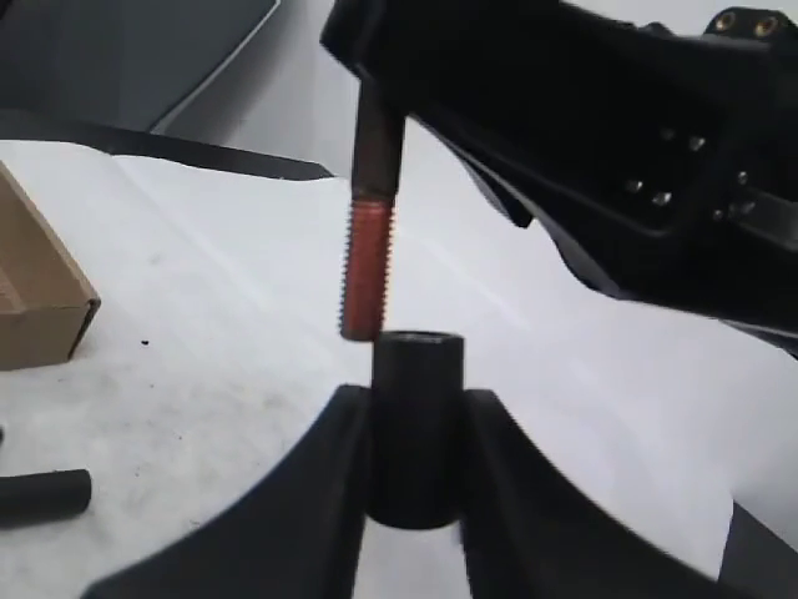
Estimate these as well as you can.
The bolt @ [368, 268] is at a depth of 10.8 centimeters.
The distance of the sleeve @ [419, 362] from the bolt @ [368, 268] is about 1.9 centimeters.
